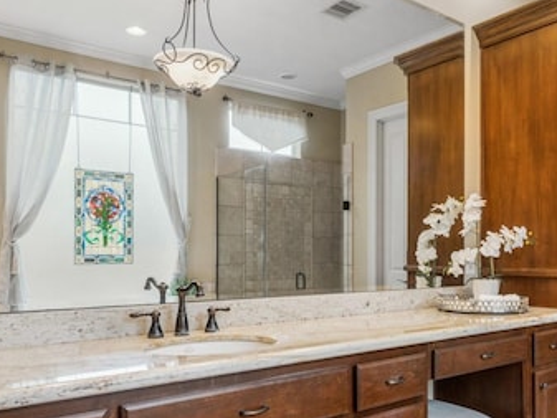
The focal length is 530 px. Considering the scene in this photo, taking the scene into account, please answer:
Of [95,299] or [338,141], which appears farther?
[338,141]

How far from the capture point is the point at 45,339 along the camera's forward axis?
171 cm

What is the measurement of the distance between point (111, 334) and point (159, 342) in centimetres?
19

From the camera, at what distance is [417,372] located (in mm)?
1829

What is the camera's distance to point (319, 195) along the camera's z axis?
2458 millimetres

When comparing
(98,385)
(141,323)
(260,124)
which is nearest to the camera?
(98,385)

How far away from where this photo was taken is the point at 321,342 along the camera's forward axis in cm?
163

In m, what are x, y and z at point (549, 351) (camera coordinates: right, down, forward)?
(1.28, 0.67, 2.35)

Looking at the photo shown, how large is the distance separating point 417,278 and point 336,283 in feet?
1.81

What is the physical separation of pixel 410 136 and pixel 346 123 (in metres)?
0.45

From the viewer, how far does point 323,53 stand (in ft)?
8.30

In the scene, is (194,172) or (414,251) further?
(414,251)

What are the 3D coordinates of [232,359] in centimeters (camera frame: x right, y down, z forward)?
(-12, 40, 140)

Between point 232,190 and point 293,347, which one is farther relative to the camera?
point 232,190

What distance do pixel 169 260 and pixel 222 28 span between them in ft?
3.07

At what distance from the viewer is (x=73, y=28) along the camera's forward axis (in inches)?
75.8

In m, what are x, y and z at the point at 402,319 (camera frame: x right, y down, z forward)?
(0.55, 0.49, 2.29)

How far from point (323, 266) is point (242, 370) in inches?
41.2

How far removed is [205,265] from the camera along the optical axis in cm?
207

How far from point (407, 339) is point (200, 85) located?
1.25 meters

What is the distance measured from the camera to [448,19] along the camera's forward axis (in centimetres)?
294

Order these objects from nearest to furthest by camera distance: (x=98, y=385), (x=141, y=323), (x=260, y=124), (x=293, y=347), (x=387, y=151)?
(x=98, y=385)
(x=293, y=347)
(x=141, y=323)
(x=260, y=124)
(x=387, y=151)

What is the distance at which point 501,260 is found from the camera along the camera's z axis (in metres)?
2.92
